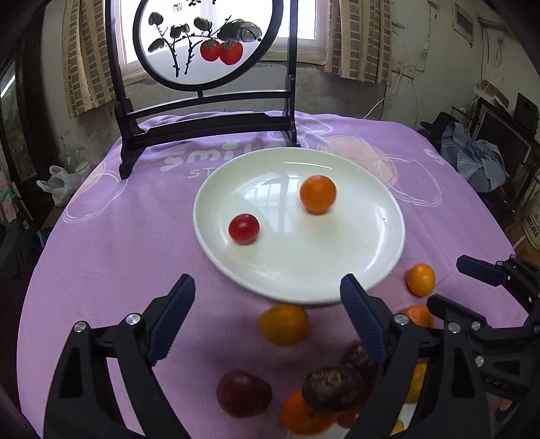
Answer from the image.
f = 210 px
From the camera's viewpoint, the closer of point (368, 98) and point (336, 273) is point (336, 273).
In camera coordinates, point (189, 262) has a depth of 215 mm.
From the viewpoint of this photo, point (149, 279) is 196 mm away.
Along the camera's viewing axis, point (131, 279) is 194 mm out.
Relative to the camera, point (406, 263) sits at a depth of 212 mm.
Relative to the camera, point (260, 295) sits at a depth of 193 mm.
